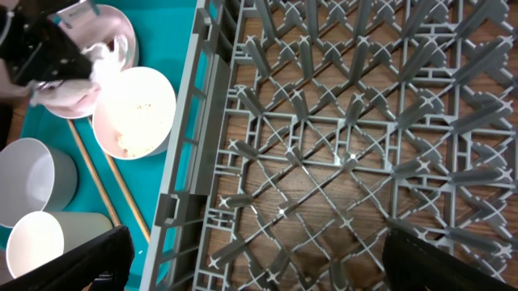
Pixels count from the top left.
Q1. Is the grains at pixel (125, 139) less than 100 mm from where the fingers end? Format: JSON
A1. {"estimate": false}

